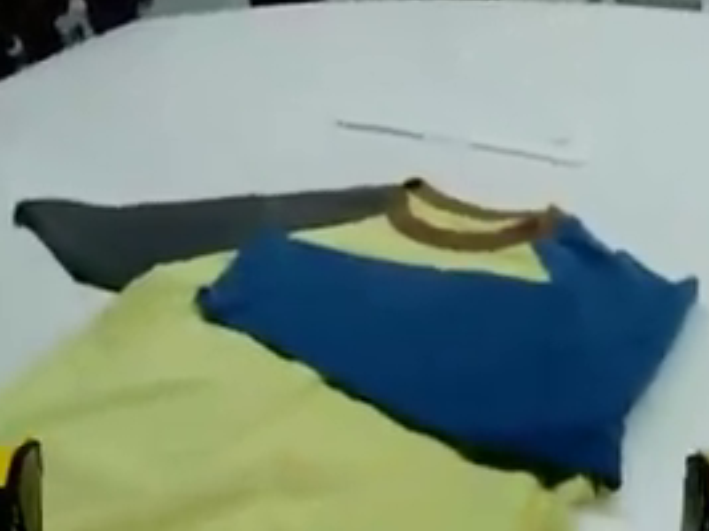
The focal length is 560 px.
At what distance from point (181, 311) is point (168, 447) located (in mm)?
114

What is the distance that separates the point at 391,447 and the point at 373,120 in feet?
1.39

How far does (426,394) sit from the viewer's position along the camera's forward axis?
0.933 ft

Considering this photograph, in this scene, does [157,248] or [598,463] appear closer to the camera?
[598,463]

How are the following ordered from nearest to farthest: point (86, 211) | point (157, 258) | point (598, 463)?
1. point (598, 463)
2. point (157, 258)
3. point (86, 211)

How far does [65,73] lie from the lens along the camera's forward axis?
4.224 ft

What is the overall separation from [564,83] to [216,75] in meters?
0.58

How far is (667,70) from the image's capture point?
1.936 feet

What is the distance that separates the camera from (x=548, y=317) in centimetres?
31.3

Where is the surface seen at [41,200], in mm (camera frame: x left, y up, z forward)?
(368, 67, 588)

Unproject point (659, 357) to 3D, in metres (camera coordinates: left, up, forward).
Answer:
(-0.156, -0.051, 0.259)

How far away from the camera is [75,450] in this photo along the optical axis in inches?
11.42

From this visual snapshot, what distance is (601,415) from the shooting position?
238mm

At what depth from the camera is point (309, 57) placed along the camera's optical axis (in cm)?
87.7

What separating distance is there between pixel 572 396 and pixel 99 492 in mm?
247

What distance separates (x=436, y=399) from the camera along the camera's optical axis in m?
0.28

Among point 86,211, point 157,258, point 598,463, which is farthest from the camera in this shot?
point 86,211

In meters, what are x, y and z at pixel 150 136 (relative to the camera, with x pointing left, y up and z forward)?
(0.275, 0.168, 0.708)

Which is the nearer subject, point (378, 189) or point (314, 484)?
point (314, 484)

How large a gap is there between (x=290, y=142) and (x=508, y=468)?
448mm

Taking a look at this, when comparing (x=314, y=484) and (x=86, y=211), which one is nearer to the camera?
(x=314, y=484)

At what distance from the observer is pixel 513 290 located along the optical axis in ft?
1.11

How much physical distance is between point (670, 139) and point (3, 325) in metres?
0.62
